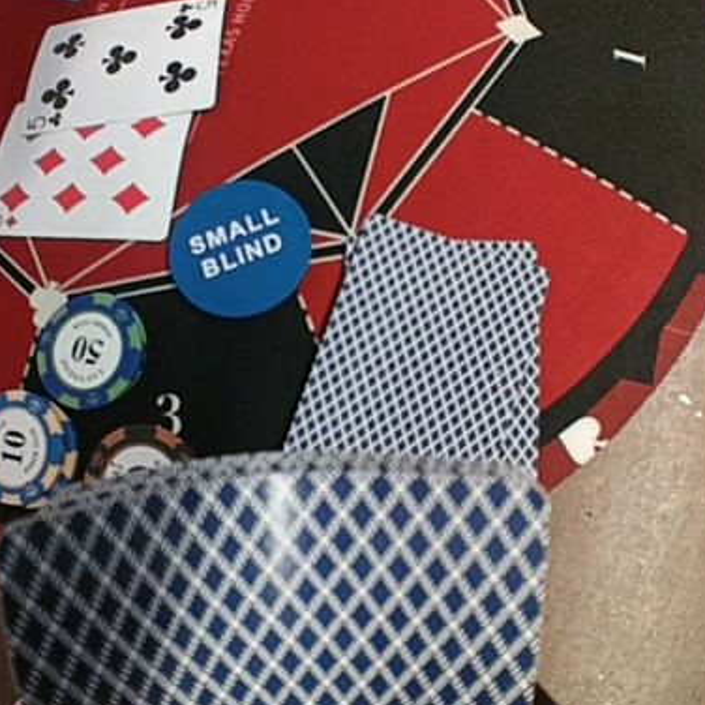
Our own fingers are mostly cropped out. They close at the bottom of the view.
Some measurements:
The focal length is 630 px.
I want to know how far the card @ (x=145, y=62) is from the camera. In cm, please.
23.2 cm
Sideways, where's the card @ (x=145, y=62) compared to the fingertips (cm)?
left 6.5 cm
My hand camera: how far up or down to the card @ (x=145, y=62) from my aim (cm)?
up 9.5 cm
